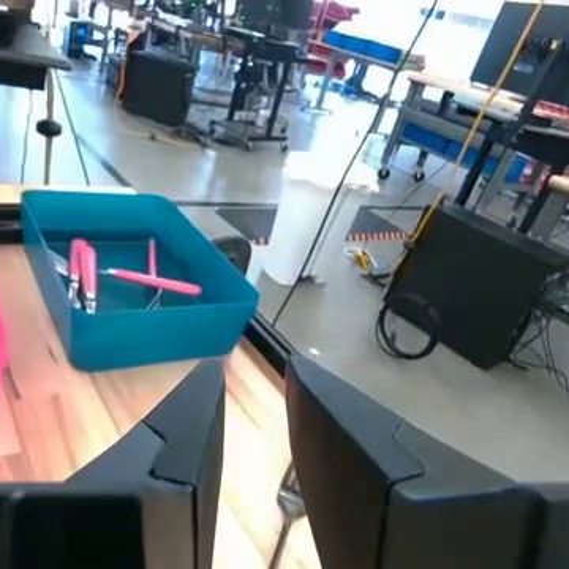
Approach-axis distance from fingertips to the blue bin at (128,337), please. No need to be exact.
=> 299mm
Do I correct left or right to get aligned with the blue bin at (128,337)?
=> left
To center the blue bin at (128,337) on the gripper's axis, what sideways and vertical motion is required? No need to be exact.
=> 82mm left, 139mm down
